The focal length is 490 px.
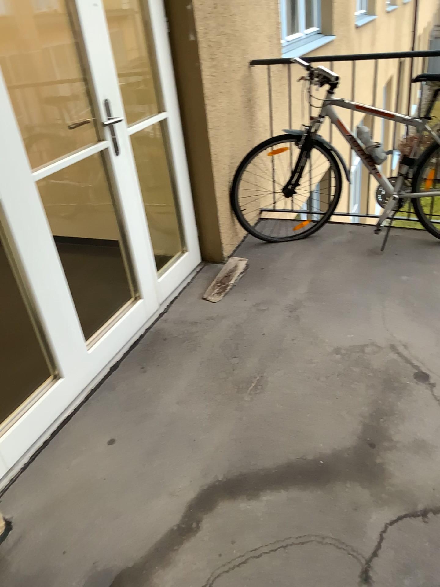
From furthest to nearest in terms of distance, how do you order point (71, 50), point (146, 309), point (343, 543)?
point (71, 50), point (146, 309), point (343, 543)

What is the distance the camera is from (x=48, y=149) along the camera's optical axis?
328 cm

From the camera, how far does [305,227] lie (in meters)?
3.22

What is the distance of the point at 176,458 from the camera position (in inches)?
68.0

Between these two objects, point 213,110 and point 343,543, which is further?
point 213,110

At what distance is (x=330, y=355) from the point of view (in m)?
2.13

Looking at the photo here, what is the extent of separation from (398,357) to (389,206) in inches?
45.1

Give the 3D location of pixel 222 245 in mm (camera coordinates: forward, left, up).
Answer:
(2973, -20, 255)

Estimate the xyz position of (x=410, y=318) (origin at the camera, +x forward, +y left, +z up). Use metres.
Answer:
(2.30, -0.90, -0.15)

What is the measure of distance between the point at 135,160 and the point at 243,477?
2.04 m

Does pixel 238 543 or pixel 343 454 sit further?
pixel 343 454

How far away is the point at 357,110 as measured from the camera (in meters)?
2.73

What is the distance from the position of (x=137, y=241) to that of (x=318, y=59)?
1.86m

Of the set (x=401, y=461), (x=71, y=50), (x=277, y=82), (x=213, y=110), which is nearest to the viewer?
(x=401, y=461)

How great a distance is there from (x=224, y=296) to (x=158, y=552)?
145cm

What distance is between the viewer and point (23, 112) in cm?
323

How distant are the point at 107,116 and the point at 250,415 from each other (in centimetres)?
135

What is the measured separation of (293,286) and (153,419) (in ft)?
3.72

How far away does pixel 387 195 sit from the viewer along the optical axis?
2.85m

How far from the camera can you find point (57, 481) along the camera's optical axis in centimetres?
169

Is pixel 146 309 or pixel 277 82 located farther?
pixel 277 82

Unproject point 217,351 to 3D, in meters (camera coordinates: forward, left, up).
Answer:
(2.25, 0.01, -0.29)

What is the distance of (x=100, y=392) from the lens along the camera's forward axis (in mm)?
2080
